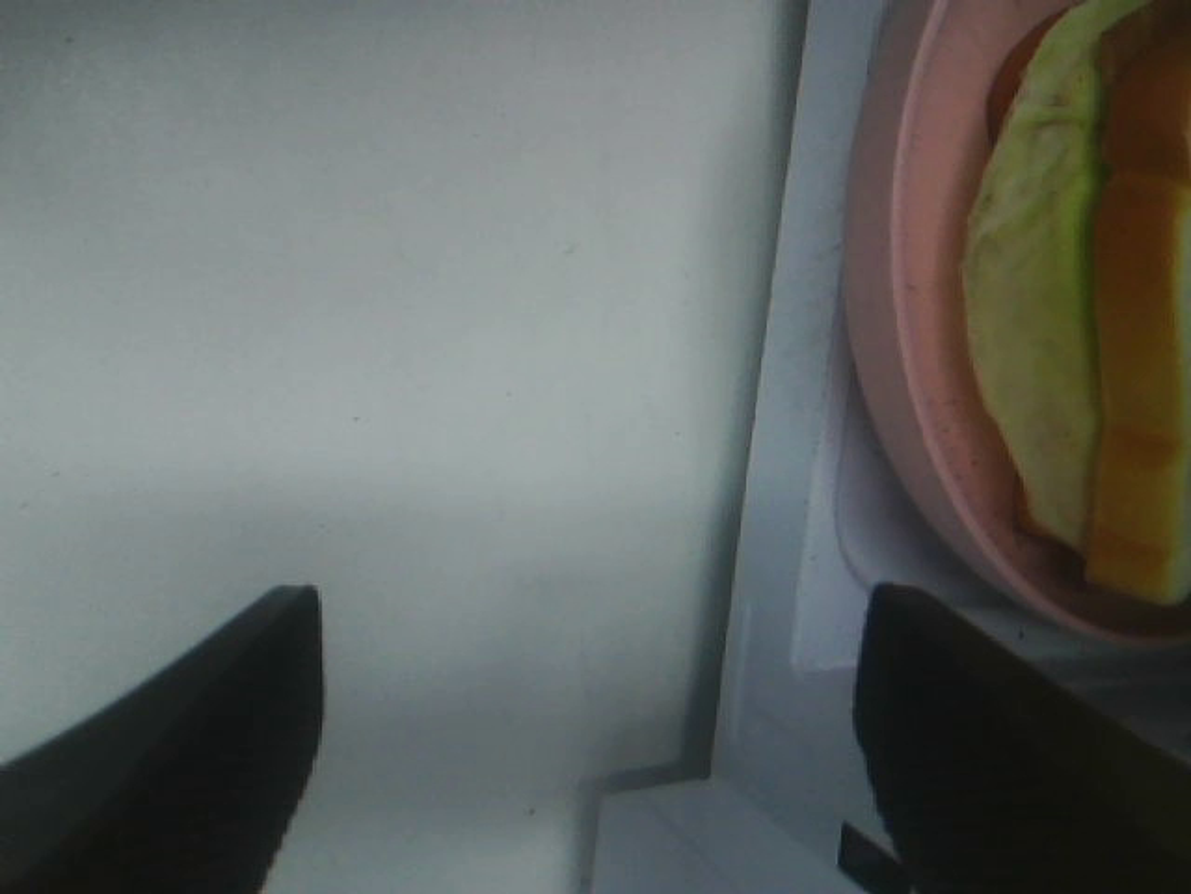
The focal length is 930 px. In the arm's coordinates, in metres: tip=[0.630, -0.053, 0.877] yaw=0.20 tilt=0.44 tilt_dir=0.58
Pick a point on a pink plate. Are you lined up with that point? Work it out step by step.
Pink plate: pixel (907, 317)
Spot straight below the gripper: (378, 436)
Gap right in the picture ≈ 0.102 m
Gap up in the picture ≈ 0.034 m
Picture right, in the arm's axes = (cos(yaw), sin(yaw)) = (cos(0.20), sin(0.20)) = (0.980, 0.199)
Picture up, in the arm's axes = (-sin(yaw), cos(yaw)) = (-0.199, 0.980)
Move = gap right × picture right + gap up × picture up = 0.102 × (0.980, 0.199) + 0.034 × (-0.199, 0.980) = (0.093, 0.054) m
Goal = tip + move = (0.630, -0.053) + (0.093, 0.054) = (0.723, 0.001) m
Length of the move = √(0.093² + 0.054²) = 0.108 m
Lined up (within 0.02 m)? 0.108 ≥ 0.02, so no
